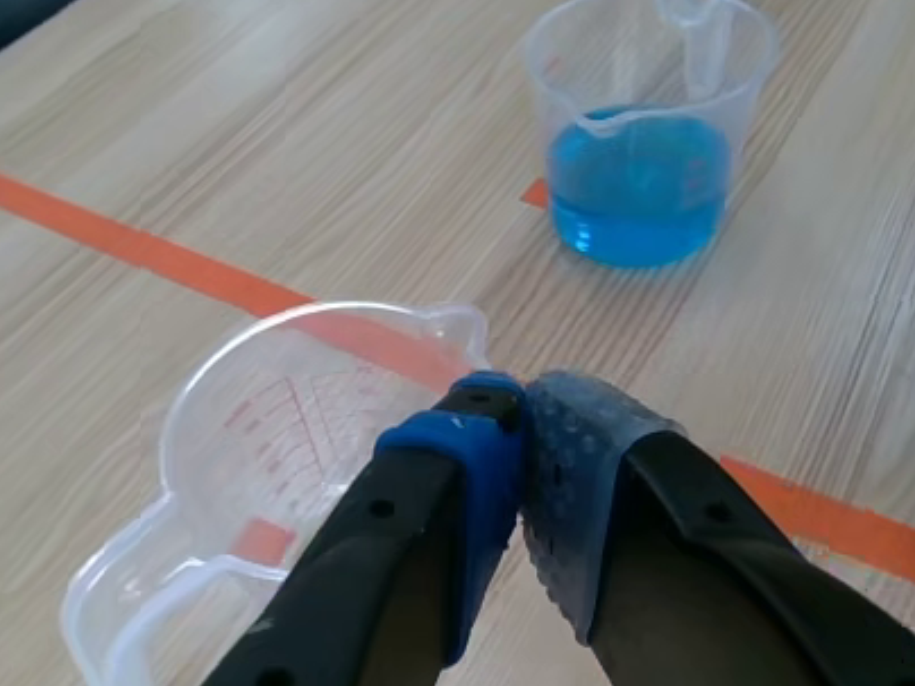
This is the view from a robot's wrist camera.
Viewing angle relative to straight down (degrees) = 43°
